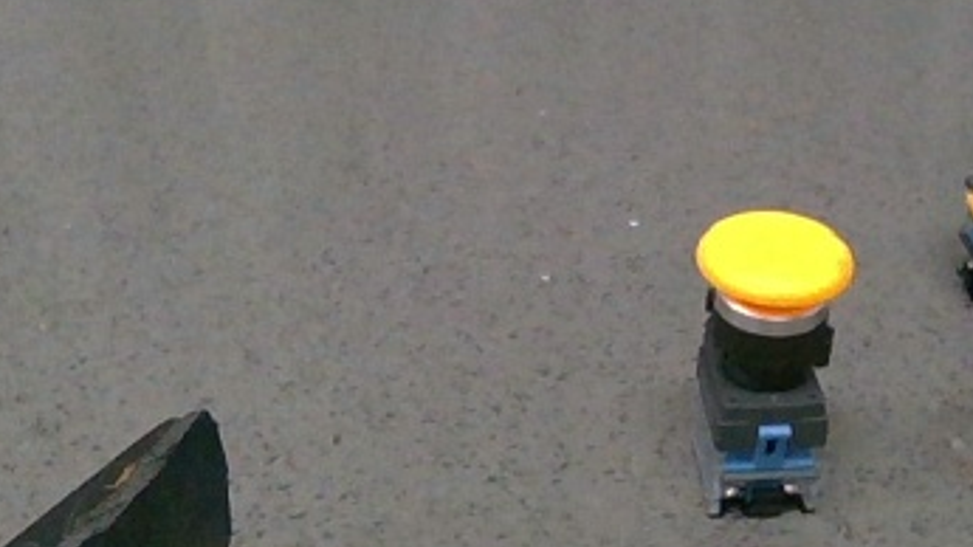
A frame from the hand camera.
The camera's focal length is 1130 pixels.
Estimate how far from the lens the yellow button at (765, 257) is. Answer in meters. About 0.274 meters.
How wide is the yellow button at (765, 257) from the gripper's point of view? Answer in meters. About 0.037 meters.
